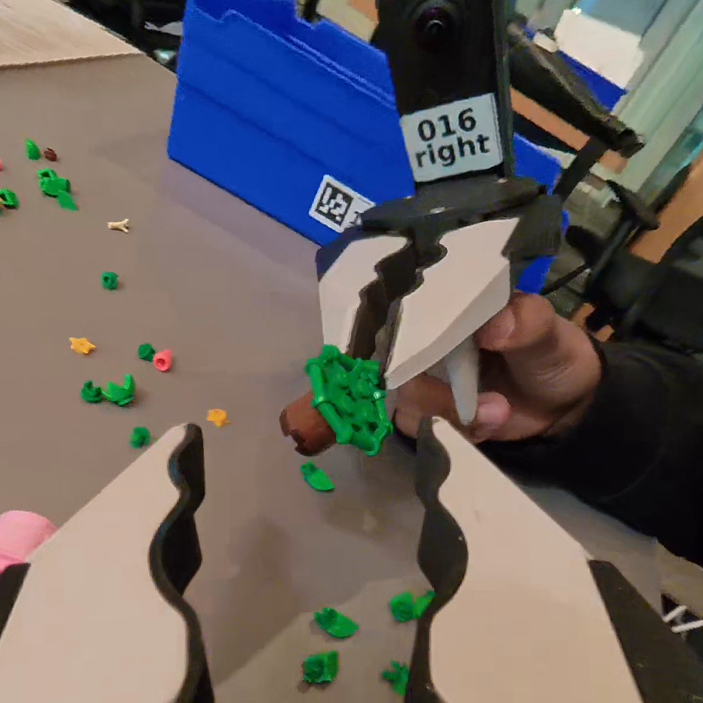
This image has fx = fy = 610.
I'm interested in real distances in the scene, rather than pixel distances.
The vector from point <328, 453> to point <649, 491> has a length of 188 mm.
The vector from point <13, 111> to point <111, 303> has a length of 204 mm.
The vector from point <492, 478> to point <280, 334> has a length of 249 mm.
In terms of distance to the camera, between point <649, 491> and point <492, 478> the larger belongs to point <649, 491>.
